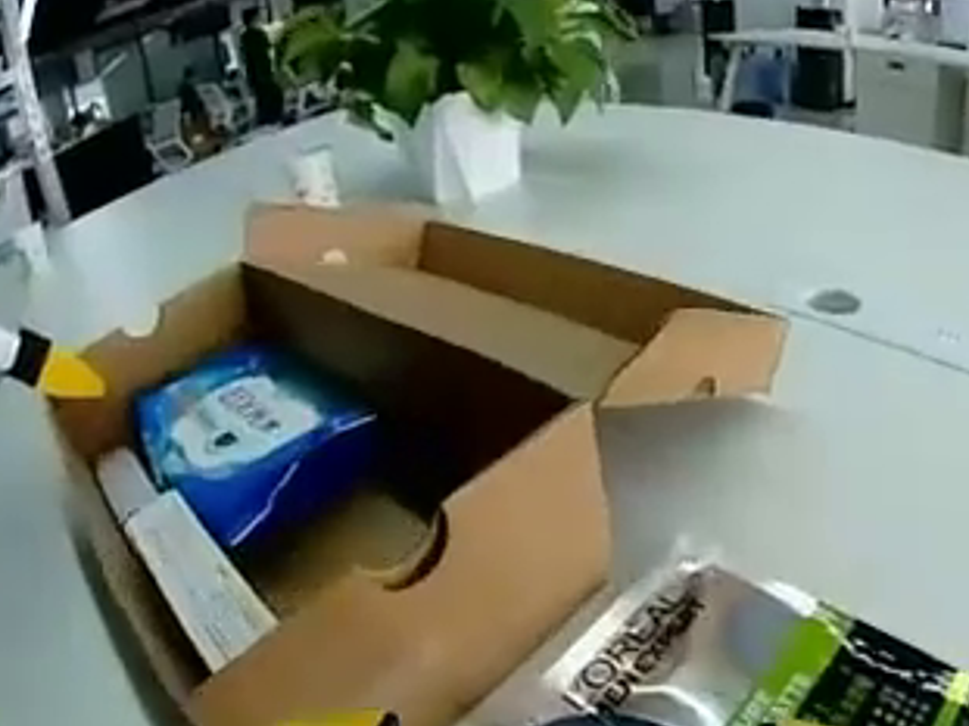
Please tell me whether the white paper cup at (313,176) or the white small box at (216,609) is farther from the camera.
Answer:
Probably the white paper cup.
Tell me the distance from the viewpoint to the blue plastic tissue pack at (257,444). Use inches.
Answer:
Close to 11.8 inches.
